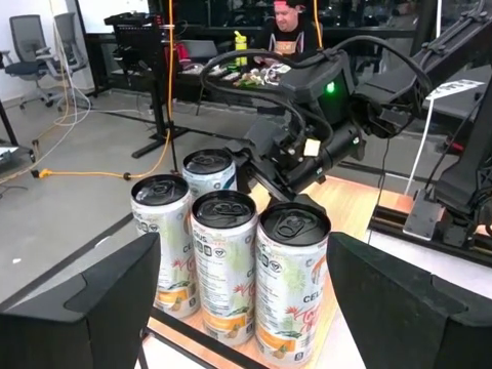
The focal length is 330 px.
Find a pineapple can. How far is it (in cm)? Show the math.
Pixel: (295, 226)
Opposite edges: (256, 282), (323, 287)
Span in pixels = √((323 - 256)² + (287 - 282)²) = 67 px
Actual span ≈ 5.2 cm
Depth = focal length × actual span / span in pixels = 330 × 5.2 / 67 = 25.6 cm
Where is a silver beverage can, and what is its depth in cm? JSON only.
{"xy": [209, 164], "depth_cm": 35.5}
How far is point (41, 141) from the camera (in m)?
3.422
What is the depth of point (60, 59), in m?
4.003
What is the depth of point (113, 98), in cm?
449.7
